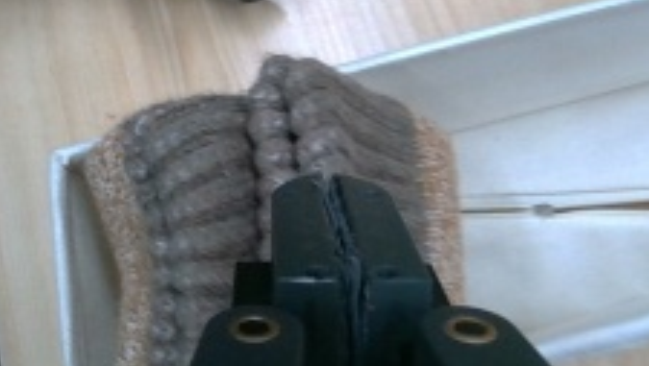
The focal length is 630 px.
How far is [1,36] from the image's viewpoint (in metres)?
0.316

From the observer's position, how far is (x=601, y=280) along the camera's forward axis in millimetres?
288

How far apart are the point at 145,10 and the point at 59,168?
6.12 inches

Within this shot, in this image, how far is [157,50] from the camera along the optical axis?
31.9cm

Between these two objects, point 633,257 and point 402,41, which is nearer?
point 633,257

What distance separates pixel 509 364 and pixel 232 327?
3.0 centimetres

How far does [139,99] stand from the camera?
31.1cm

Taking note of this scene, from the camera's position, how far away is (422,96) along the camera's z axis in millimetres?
251

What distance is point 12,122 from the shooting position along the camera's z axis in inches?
11.98

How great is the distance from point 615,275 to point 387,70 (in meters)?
0.150

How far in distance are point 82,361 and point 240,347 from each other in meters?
0.142

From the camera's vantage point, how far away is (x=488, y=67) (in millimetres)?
243

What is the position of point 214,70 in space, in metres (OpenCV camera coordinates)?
(-0.057, -0.058, 0.318)

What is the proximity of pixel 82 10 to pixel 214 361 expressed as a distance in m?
0.305

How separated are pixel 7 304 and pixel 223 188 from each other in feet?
0.632

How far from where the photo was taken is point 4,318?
0.915 feet

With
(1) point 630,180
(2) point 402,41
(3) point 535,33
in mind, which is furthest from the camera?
(2) point 402,41

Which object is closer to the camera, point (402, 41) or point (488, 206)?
point (488, 206)

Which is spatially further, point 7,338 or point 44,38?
point 44,38

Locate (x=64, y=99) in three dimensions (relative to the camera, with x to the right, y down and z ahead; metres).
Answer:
(-0.132, -0.043, 0.309)

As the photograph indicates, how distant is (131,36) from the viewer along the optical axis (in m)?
0.320

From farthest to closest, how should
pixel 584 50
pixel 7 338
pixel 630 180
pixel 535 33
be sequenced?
pixel 630 180, pixel 7 338, pixel 584 50, pixel 535 33

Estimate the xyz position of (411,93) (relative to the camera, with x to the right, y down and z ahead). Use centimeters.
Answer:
(3.3, -3.4, 24.5)
